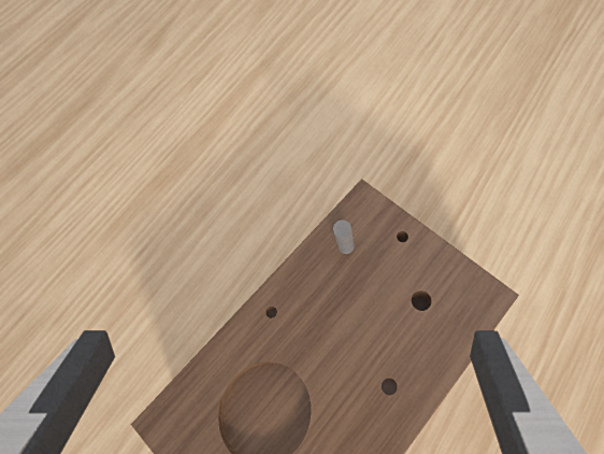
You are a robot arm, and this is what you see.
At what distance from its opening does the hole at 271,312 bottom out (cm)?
0.4 cm
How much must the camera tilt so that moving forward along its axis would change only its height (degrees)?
23°
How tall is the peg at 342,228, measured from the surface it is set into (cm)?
2.2 cm
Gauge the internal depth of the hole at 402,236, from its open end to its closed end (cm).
1.0 cm
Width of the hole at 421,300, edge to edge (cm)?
0.8 cm
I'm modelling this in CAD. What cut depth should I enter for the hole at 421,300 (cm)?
1.3 cm
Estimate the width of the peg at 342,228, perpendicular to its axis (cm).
0.7 cm
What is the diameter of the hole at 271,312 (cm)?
0.5 cm
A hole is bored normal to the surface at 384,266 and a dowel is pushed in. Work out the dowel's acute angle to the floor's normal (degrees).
0°
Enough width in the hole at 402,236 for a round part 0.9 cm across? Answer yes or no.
no
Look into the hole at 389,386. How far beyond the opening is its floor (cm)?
0.4 cm
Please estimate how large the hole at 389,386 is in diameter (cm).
0.6 cm
